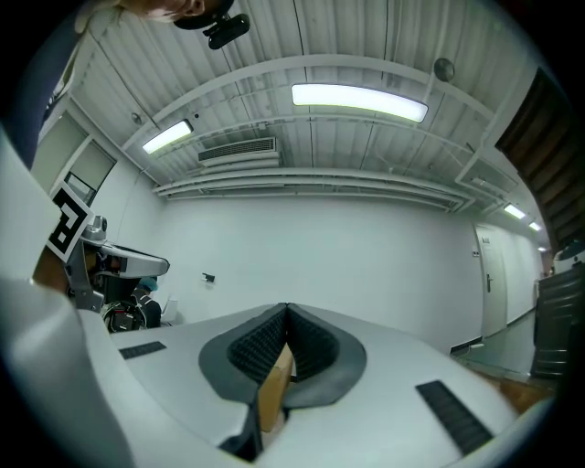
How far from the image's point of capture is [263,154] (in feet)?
5.269

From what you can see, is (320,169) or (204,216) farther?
(204,216)

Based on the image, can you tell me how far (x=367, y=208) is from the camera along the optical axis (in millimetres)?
1809

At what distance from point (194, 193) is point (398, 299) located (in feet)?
12.815

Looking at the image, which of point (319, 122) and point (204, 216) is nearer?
point (319, 122)

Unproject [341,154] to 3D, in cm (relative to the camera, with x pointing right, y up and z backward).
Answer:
(71.5, 113.9, -164.8)

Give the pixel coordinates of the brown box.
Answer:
(274, 389)

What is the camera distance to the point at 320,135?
1462 millimetres

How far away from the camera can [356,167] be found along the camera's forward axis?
1796 millimetres

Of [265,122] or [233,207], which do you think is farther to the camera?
[233,207]

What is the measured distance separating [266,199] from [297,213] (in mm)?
584

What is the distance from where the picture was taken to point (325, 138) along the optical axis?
1.483 metres

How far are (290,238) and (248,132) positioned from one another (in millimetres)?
1525

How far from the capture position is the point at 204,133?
4.286ft

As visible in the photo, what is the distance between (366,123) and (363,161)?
566 millimetres

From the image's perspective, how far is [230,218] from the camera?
7.046 ft

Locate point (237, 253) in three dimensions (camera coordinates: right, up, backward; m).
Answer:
(-0.738, -0.232, -1.891)

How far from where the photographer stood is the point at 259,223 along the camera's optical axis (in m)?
2.014
